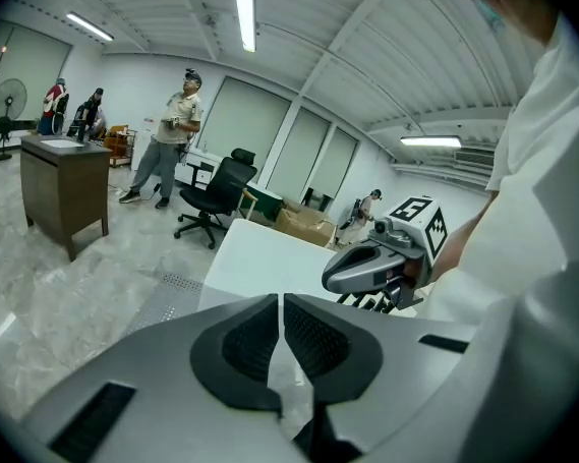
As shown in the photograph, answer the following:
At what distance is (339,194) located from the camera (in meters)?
3.530

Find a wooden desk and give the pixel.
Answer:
[61,187]

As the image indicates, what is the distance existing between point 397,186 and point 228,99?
4557 mm

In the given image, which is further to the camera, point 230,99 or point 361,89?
point 230,99

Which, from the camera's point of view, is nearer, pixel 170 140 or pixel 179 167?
pixel 170 140

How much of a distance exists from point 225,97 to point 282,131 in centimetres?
142.4

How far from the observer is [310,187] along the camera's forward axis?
11.208 feet

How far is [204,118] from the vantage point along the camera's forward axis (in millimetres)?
2417

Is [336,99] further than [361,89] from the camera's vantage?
Yes

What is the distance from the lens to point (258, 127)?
108.39 inches

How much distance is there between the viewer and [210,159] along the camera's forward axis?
237.9 cm

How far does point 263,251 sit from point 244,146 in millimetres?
2867

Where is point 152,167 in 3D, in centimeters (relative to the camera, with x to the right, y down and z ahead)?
(-164.9, -75.6, 136.4)

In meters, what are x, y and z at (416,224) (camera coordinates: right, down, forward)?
(0.155, -0.007, 0.159)

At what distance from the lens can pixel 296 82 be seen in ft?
7.307

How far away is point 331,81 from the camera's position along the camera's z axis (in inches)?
74.22

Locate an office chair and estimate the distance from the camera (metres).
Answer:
[214, 193], 1.706 metres

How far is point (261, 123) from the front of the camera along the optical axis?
2725 millimetres

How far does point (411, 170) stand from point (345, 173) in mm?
1616
